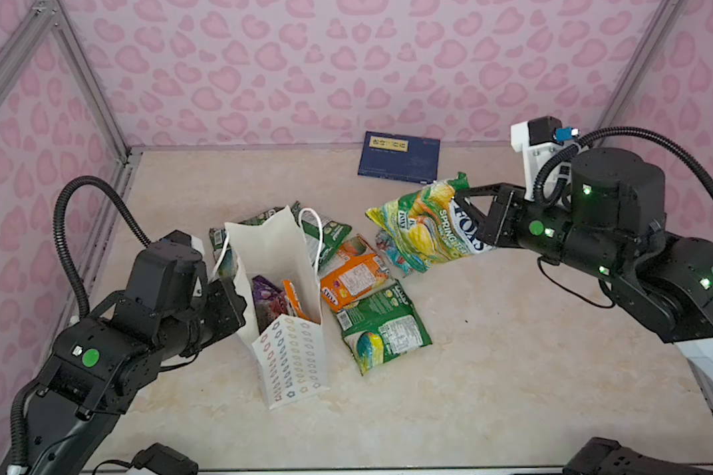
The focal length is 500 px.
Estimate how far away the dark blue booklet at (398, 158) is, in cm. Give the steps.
Real size ~ 19.0 cm
Edges: (359, 152), (438, 163)
Size in the image = sqrt((438 - 359)**2 + (163 - 152)**2) = 80 px
Distance = focal length * real size / size in the image = 500 * 19.0 / 80 = 118.8 cm
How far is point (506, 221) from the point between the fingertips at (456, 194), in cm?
10.9
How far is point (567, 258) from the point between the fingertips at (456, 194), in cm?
16.4
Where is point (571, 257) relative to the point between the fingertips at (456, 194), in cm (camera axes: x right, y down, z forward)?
8.0, 6.0, -13.4
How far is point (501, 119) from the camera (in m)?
1.211
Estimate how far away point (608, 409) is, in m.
0.841
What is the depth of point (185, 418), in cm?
83.0
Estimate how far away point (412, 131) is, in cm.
122.5
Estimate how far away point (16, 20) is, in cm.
87.7
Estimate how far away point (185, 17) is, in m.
0.997
